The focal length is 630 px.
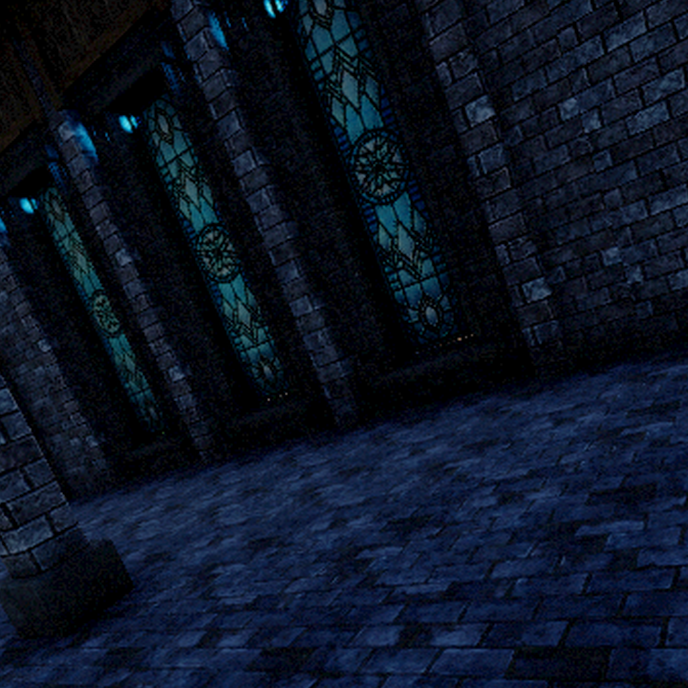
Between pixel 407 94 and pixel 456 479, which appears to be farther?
pixel 407 94

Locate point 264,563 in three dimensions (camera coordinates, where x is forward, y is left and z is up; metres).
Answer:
(4.61, 0.60, -1.70)

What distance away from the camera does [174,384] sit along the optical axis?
10466mm

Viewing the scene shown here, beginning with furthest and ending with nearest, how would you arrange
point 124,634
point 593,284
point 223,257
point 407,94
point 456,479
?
point 223,257
point 407,94
point 593,284
point 456,479
point 124,634

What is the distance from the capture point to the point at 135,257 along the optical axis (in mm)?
10360

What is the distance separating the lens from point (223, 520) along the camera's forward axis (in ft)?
20.9

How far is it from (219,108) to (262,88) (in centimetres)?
60

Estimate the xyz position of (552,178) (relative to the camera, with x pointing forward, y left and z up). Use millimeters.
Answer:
(6738, -2181, 1653)

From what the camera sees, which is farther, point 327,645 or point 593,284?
point 593,284

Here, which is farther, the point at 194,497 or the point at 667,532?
the point at 194,497

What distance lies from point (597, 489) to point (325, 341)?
540 centimetres

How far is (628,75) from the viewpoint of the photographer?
20.3 ft

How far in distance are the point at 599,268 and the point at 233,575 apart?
15.8 ft

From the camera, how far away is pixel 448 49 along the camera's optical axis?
696 cm

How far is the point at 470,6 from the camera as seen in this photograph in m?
6.83

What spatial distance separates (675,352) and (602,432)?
207 cm

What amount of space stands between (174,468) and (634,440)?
9.05m

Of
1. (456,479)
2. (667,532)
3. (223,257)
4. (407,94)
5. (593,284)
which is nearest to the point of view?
(667,532)

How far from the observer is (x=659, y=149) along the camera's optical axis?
6.17m

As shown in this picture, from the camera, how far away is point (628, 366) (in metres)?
6.25

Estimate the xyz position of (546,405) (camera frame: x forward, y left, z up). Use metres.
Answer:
(5.98, -1.98, -0.63)

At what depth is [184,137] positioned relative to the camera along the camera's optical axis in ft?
31.9

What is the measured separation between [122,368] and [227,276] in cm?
335
